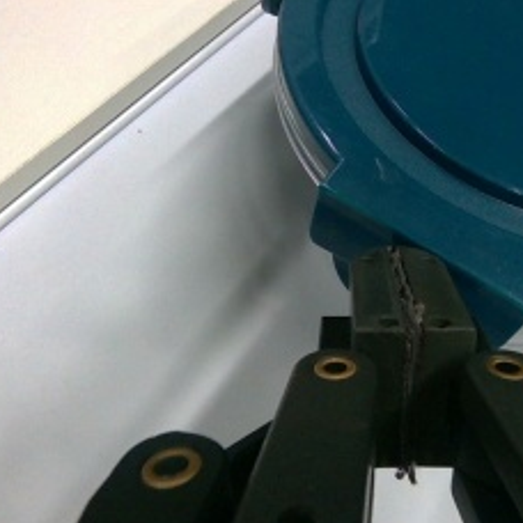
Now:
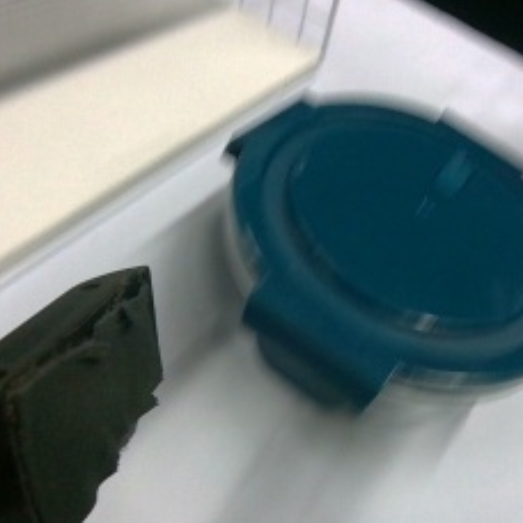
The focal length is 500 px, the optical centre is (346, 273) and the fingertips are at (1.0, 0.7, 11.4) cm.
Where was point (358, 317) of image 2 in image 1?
[479, 216]
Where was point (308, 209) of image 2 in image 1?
[388, 71]
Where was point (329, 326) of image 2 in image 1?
[436, 231]
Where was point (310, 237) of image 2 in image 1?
[396, 105]
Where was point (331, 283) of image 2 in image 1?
[435, 169]
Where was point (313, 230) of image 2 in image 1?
[399, 95]
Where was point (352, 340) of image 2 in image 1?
[475, 251]
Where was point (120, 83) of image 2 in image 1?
out of view
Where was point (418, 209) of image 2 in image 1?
out of view
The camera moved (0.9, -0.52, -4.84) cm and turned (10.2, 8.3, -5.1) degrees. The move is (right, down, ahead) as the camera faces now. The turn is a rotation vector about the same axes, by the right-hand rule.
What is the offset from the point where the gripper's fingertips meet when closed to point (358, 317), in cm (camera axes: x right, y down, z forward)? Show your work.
Same point in image 1: (479, 216)
Lens distortion: small
Without the rotation = (479, 216) rotated by (-10.2, -8.3, 5.1) degrees = (404, 314)
Shift in x = 404 - 358 = 46 px
Pixels from centre = 404 - 346 = 58 px
Depth = (focal length * move right - pixels from centre * move ahead) / shift = (500 * 0.9 - 58 * (-4.84)) / 46 = (450 - (-280.72)) / 46 = 730.72 / 46 = 15.9 cm
Right of the camera = (x - centre x) * depth / focal length = (358 - 346) * 15.9 / 500 = 0.4 cm
Down from the camera = (y - centre y) * depth / focal length = (317 - 273) * 15.9 / 500 = 1.4 cm
Offset = (right, down, depth) - fingertips = (0.4, 1.4, 15.9) - (1.0, 0.7, 11.4) = (-0.6, 0.7, 4.5) cm
Between the fingers? no
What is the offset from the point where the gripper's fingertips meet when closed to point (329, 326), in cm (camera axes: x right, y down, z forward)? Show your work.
Same point in image 1: (436, 231)
Lens distortion: small
Without the rotation = (436, 231) rotated by (-10.2, -8.3, 5.1) degrees = (362, 325)
Shift in x = 362 - 329 = 33 px
Pixels from centre = 362 - 346 = 16 px
Depth = (focal length * move right - pixels from centre * move ahead) / shift = (500 * 0.9 - 16 * (-4.84)) / 33 = (450 - (-77.44)) / 33 = 527.44 / 33 = 16.0 cm
Right of the camera = (x - centre x) * depth / focal length = (329 - 346) * 16.0 / 500 = -0.5 cm
Down from the camera = (y - centre y) * depth / focal length = (326 - 273) * 16.0 / 500 = 1.7 cm
Offset = (right, down, depth) - fingertips = (-0.5, 1.7, 16.0) - (1.0, 0.7, 11.4) = (-1.5, 1.0, 4.6) cm
Between the fingers? no
